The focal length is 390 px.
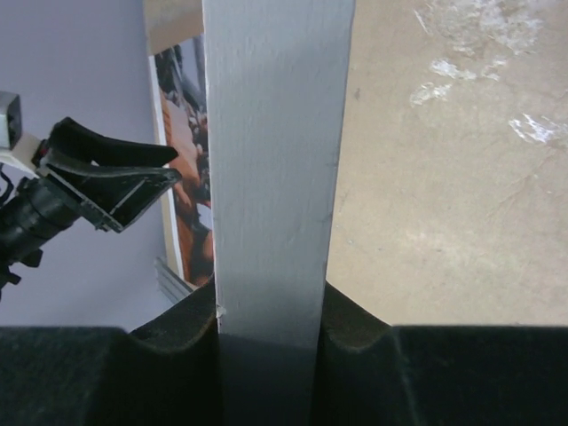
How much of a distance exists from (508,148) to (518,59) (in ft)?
0.176

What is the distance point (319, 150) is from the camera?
0.067 metres

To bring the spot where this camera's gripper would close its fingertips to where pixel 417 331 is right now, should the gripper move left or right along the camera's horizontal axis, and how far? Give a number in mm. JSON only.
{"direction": "right", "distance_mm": 19}

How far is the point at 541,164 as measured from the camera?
0.238m

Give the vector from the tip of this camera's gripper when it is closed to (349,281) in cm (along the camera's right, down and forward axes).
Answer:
(7.2, 5.2, 24.1)

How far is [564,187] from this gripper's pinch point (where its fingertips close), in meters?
0.194

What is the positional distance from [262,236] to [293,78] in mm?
28

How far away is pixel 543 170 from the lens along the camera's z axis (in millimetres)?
238

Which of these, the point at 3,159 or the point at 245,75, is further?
the point at 3,159

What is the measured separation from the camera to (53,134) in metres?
0.376

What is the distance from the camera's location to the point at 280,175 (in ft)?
0.224

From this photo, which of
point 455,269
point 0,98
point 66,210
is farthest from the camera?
point 66,210

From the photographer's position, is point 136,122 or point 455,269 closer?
point 455,269

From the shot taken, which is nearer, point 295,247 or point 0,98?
point 295,247

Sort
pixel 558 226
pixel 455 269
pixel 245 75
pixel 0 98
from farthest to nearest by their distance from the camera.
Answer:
pixel 0 98 > pixel 455 269 > pixel 558 226 > pixel 245 75

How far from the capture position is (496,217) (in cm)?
26.5

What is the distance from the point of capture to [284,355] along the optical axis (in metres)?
0.082

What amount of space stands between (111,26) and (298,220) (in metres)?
0.744

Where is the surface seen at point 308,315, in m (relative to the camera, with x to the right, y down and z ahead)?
(0.005, 0.021, 0.078)

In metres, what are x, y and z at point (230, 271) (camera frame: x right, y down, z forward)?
(-0.011, 0.011, 0.075)

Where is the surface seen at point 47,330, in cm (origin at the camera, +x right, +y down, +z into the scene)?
(-2.1, 1.0, 3.2)

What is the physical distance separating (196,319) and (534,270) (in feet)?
0.823

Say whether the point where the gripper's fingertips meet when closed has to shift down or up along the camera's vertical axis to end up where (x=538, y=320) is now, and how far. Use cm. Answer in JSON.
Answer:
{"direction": "down", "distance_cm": 5.4}

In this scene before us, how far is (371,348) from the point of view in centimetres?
4.1

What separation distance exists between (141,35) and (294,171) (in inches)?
29.76

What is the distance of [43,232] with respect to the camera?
1.265 ft
